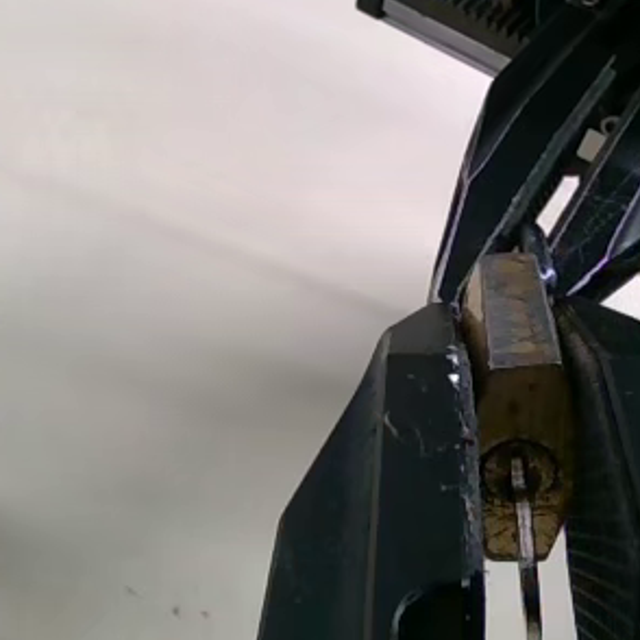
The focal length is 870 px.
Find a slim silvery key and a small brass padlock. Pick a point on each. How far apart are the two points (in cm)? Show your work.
Slim silvery key: at (527, 549), depth ~ 8.7 cm
Small brass padlock: at (517, 410), depth ~ 8.3 cm
Offset across the image ~ 1.5 cm
Depth offset = 8.7 - 8.3 = 0.4 cm
Total distance = sqrt(offset across the image**2 + depth offset**2) = sqrt(1.5**2 + 0.4**2) = 1.6 cm
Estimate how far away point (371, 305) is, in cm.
31.8
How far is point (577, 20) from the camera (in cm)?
14.0
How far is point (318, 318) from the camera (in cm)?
30.1
